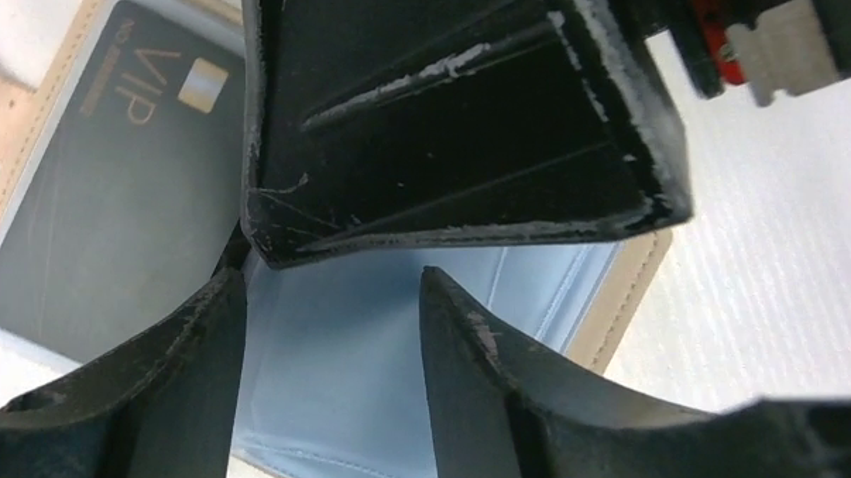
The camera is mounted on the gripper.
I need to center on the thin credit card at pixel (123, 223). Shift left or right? left
